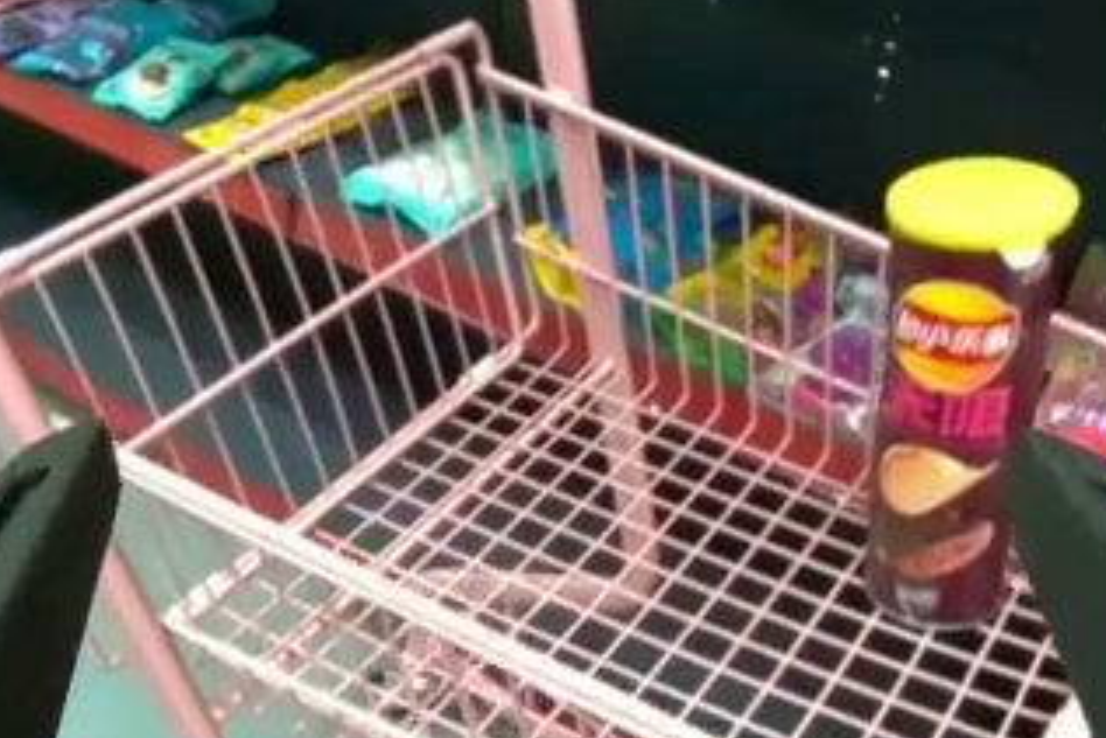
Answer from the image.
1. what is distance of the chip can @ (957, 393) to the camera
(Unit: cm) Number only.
45.5
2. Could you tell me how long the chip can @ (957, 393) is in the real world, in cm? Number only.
20.6
